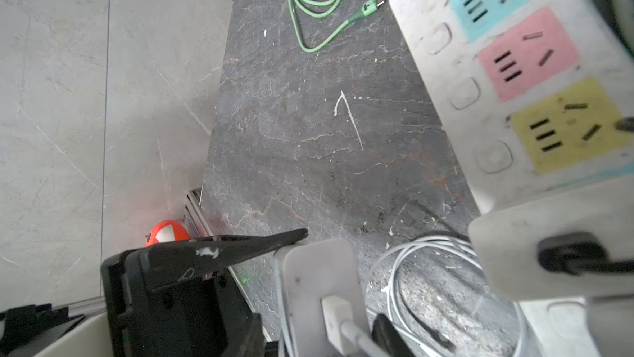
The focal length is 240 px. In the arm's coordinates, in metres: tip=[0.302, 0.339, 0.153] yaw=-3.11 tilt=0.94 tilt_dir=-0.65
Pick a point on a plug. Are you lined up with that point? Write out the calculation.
Plug: pixel (338, 311)
Spot straight below the gripper: (443, 263)
Error right in the image: about 0.015 m, ignoring height (the point only appears left of the landing spot because of the viewpoint)
Error up in the image: about 0.011 m, ignoring height (the point only appears below the landing spot because of the viewpoint)
Image right, in the arm's axes = (cos(yaw), sin(yaw)) = (cos(-3.11), sin(-3.11)) = (-1.000, -0.032)
Image up, in the arm's axes = (-sin(yaw), cos(yaw)) = (0.032, -1.000)
Move = error right * image right + error up * image up = 0.015 * (-1.000, -0.032) + 0.011 * (0.032, -1.000) = (-0.015, -0.011) m
Goal = tip + move = (0.302, 0.339) + (-0.015, -0.011) = (0.287, 0.328) m
Length of the move = sqrt((-0.015)^2 + (-0.011)^2) = 0.019 m
Lined up (within 0.02 m)? 0.019 < 0.02, so yes
